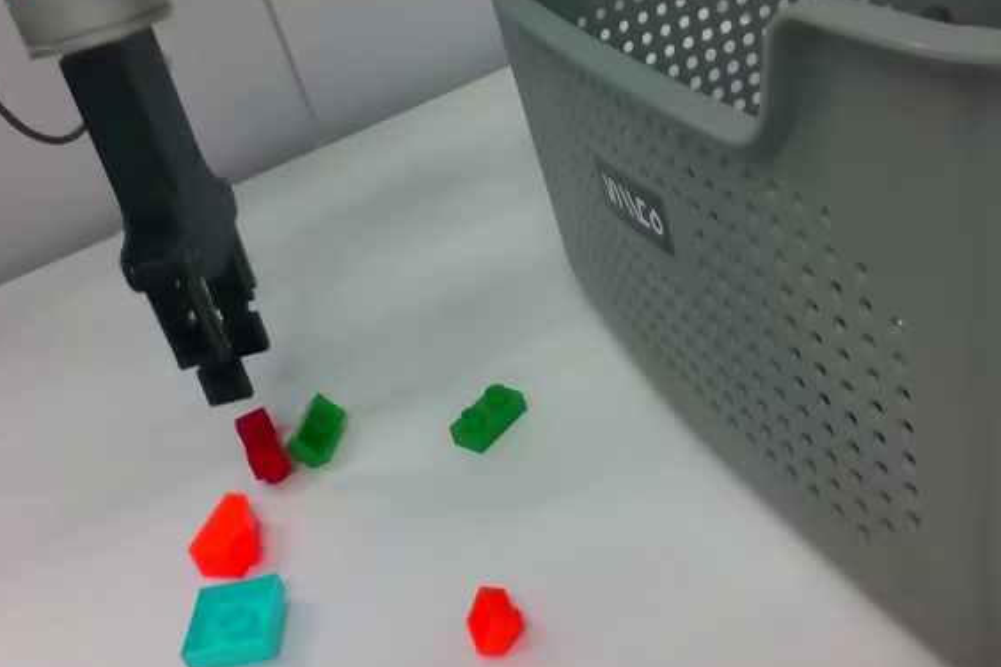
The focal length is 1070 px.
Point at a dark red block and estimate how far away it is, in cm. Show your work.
Position in the image: (261, 442)
Edge pixels: (249, 412), (277, 483)
Apparent size = sqrt((277 - 249)^2 + (483 - 412)^2) = 76 px
Real size ≈ 3.4 cm
Distance = focal length * real size / apparent size = 1070 * 3.4 / 76 = 47.9 cm
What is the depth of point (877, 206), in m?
0.225
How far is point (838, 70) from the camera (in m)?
0.210
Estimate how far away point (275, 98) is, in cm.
78.3
